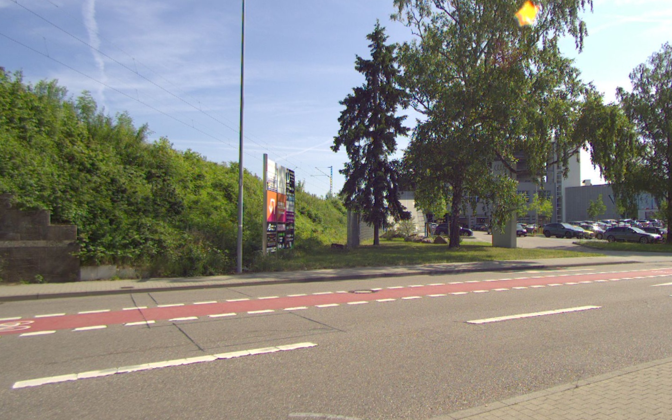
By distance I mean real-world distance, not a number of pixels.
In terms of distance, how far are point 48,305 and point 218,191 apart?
19161 mm

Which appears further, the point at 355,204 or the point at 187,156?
the point at 187,156

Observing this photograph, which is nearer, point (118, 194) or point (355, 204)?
point (118, 194)

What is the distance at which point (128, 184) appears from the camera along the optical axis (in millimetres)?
18637

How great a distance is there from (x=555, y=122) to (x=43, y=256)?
63.8 ft

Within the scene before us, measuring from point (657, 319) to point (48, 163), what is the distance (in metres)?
17.5

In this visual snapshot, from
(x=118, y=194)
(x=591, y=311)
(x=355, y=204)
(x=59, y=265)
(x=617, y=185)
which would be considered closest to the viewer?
(x=591, y=311)

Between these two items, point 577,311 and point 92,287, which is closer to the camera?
point 577,311

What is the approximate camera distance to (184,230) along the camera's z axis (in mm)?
16890

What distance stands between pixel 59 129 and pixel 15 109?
209cm

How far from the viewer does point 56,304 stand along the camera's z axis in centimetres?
1022

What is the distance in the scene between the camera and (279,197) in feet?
63.1

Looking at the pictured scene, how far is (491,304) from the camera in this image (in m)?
8.85

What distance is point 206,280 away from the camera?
1354 centimetres

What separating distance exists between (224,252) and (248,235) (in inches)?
218

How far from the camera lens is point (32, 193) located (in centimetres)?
1383

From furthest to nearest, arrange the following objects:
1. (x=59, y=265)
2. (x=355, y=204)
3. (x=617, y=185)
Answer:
(x=617, y=185) > (x=355, y=204) > (x=59, y=265)

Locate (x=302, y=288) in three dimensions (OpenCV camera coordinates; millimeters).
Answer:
(-857, 1965, 11936)

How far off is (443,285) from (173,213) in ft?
42.7

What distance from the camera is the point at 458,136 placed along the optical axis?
74.3 ft

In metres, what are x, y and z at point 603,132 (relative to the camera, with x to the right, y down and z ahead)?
(12.91, -3.61, 21.16)

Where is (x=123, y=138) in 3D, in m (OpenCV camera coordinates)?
(-9.83, -3.20, 22.03)

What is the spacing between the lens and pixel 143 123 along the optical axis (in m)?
26.7
